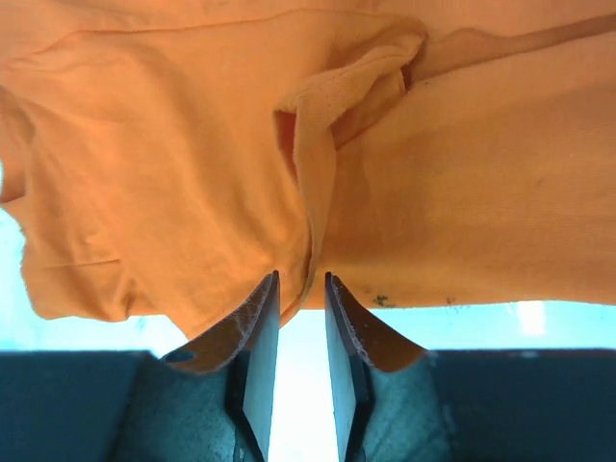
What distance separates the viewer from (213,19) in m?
0.144

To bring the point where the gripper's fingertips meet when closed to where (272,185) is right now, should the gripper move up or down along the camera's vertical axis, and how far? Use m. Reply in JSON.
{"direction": "up", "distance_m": 0.040}

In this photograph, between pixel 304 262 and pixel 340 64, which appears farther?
pixel 304 262

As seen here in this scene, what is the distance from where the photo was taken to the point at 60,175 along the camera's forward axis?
0.189 metres

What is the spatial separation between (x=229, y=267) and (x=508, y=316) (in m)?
0.123

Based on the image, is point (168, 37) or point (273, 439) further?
point (273, 439)

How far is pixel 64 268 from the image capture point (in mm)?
196

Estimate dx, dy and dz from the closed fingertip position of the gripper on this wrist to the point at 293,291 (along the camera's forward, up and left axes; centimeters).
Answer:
(1.3, -0.5, 0.4)

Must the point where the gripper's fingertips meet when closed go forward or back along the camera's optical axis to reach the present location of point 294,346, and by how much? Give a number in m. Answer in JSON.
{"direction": "forward", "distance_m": 0.043}

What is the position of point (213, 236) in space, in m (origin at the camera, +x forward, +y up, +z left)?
(0.174, -0.002, 0.043)

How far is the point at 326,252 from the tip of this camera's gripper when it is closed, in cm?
2.0

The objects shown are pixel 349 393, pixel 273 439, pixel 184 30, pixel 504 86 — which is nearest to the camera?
pixel 349 393

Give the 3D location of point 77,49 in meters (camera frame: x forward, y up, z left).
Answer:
(0.152, 0.074, 0.093)

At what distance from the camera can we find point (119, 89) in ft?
0.525

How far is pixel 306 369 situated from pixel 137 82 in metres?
0.155

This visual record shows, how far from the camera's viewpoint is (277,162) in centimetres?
15.5

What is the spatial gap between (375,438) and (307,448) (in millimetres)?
172

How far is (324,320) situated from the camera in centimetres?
18.2

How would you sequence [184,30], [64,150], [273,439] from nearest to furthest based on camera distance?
[184,30] → [64,150] → [273,439]

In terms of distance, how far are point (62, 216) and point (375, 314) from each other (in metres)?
0.167

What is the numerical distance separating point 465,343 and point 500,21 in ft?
0.410

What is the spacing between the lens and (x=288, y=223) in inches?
6.42

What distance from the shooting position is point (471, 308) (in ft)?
0.519

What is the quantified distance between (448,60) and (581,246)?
83 mm

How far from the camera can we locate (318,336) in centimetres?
18.6

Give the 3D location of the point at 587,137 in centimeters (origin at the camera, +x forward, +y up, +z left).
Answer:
(12.5, 3.2, -9.4)

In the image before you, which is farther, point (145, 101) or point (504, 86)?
point (145, 101)
